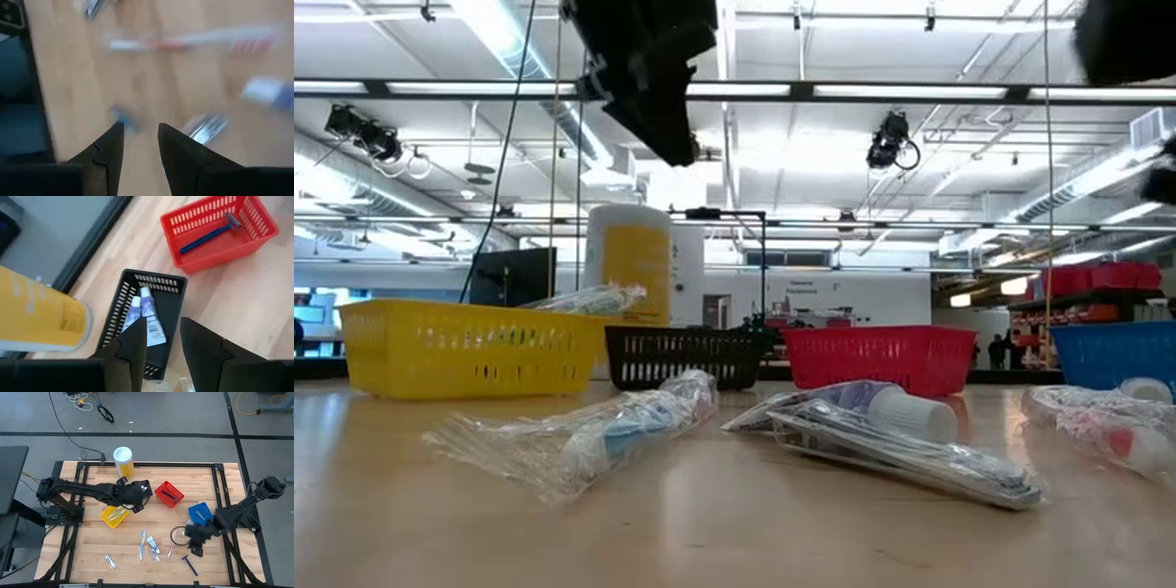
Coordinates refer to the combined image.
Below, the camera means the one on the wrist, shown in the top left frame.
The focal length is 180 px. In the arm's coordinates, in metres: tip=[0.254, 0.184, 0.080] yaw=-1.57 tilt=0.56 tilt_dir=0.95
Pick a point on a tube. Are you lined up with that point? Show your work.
Tube: pixel (270, 95)
Going straight down, the gripper lands at: (175, 113)
Offset right in the picture ≈ 0.077 m
Offset up in the picture ≈ 0.021 m
Picture right, in the arm's axes = (cos(yaw), sin(yaw)) = (cos(-1.57), sin(-1.57)) = (0.001, -1.000)
Picture up, in the arm's axes = (-sin(yaw), cos(yaw)) = (1.000, 0.001)
Move = offset right · picture right + offset up · picture up = 0.077 · (0.001, -1.000) + 0.021 · (1.000, 0.001) = (0.021, -0.077) m
Goal = tip + move = (0.254, 0.184) + (0.021, -0.077) = (0.275, 0.107) m
Distance to move = √(0.021² + (-0.077)²) = 0.080 m
Lined up (within 0.02 m)? 0.080 ≥ 0.02, so no
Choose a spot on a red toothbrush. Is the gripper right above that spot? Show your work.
Red toothbrush: pixel (189, 40)
Going straight down, the gripper lands at: (175, 113)
Offset right in the picture ≈ 0.013 m
Offset up in the picture ≈ 0.075 m
Picture right, in the arm's axes = (cos(yaw), sin(yaw)) = (cos(-1.57), sin(-1.57)) = (0.001, -1.000)
Picture up, in the arm's axes = (-sin(yaw), cos(yaw)) = (1.000, 0.001)
Move = offset right · picture right + offset up · picture up = 0.013 · (0.001, -1.000) + 0.075 · (1.000, 0.001) = (0.075, -0.013) m
Goal = tip + move = (0.254, 0.184) + (0.075, -0.013) = (0.329, 0.171) m
Distance to move = √(0.075² + (-0.013)²) = 0.076 m
Lined up (within 0.02 m)? 0.076 ≥ 0.02, so no
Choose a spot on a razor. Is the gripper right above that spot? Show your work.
Razor: pixel (124, 117)
Going straight down, the gripper lands at: (175, 113)
Offset right in the picture ≈ -0.060 m
Offset up in the picture ≈ -0.008 m
Picture right, in the arm's axes = (cos(yaw), sin(yaw)) = (cos(-1.57), sin(-1.57)) = (0.001, -1.000)
Picture up, in the arm's axes = (-sin(yaw), cos(yaw)) = (1.000, 0.001)
Move = offset right · picture right + offset up · picture up = -0.060 · (0.001, -1.000) + (-0.008) · (1.000, 0.001) = (-0.008, 0.060) m
Goal = tip + move = (0.254, 0.184) + (-0.008, 0.060) = (0.246, 0.244) m
Distance to move = √((-0.008)² + 0.060²) = 0.061 m
Lined up (within 0.02 m)? 0.061 ≥ 0.02, so no
